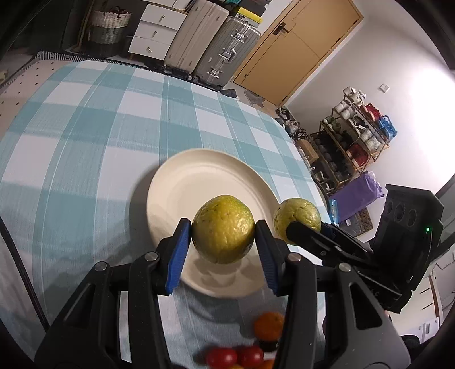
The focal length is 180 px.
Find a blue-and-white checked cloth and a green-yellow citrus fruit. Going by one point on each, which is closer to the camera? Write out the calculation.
Blue-and-white checked cloth: pixel (85, 128), depth ~ 22.3 cm
Green-yellow citrus fruit: pixel (223, 228), depth ~ 11.8 cm
Comparison: 11.8 < 22.3
Closer: green-yellow citrus fruit
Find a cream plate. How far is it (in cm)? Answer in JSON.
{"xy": [199, 176], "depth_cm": 29.6}
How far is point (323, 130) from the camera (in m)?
2.071
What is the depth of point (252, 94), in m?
2.742
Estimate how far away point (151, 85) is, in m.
0.389
